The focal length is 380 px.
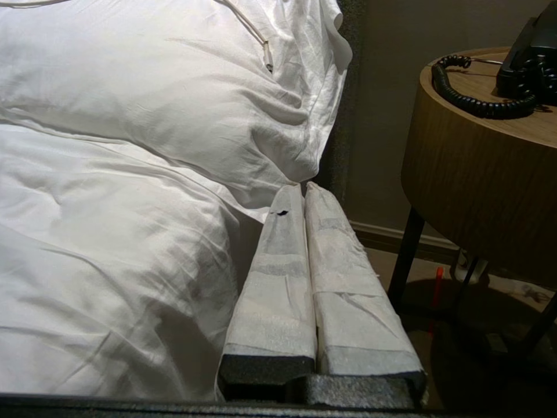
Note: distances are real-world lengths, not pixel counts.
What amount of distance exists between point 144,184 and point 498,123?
1.217 ft

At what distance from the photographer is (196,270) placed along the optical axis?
31.8cm

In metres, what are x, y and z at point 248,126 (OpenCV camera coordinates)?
(-0.031, -0.081, 0.377)

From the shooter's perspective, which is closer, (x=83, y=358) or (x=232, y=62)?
(x=83, y=358)

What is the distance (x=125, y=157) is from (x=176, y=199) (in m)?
0.08

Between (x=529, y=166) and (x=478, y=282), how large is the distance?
27.55 inches

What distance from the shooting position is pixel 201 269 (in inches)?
12.82

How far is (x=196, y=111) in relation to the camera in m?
0.37

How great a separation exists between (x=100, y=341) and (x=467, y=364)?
824 mm

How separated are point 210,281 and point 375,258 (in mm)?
849

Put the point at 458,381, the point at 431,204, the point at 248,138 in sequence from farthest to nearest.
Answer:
1. the point at 458,381
2. the point at 431,204
3. the point at 248,138

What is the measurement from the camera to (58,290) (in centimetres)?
24.5

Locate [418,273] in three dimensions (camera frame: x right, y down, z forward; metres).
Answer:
(0.377, 0.174, 1.025)

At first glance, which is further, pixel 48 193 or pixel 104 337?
pixel 48 193

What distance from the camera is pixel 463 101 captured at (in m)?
0.43

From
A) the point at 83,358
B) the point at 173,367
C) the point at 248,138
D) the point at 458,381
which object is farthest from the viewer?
the point at 458,381

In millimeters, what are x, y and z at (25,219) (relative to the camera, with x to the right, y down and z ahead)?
(-209, 9, 303)

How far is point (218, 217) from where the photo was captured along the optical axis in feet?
1.16

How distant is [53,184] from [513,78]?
51.7 cm

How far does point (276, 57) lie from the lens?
0.49m

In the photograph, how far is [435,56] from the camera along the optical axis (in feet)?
2.53

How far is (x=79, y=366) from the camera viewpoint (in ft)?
0.73

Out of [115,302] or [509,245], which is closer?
[115,302]
